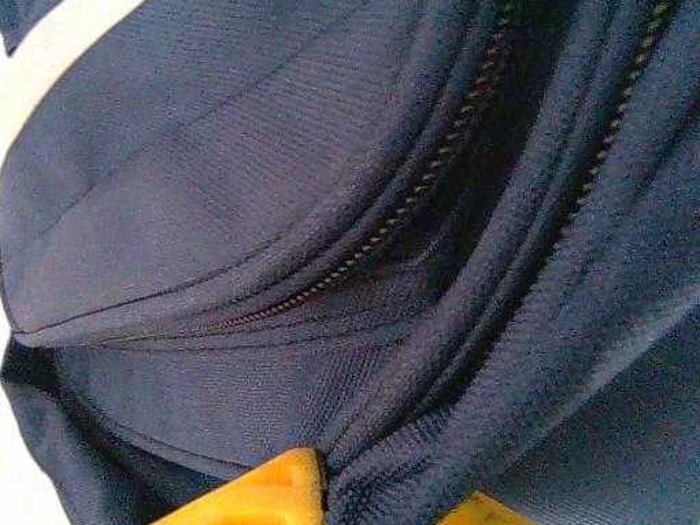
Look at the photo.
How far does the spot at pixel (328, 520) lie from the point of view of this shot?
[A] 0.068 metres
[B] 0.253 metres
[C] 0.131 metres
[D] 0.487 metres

[A] 0.068 metres

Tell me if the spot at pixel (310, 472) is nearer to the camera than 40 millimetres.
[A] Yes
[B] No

[B] No

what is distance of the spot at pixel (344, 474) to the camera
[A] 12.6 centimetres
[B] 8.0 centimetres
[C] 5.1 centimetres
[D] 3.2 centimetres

[B] 8.0 centimetres

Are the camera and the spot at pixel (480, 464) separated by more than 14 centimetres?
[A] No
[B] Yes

[A] No

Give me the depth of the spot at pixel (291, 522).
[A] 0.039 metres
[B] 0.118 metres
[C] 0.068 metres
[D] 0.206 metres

[C] 0.068 metres

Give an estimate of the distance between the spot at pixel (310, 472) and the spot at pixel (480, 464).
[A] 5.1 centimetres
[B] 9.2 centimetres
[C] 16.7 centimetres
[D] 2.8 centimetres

[D] 2.8 centimetres

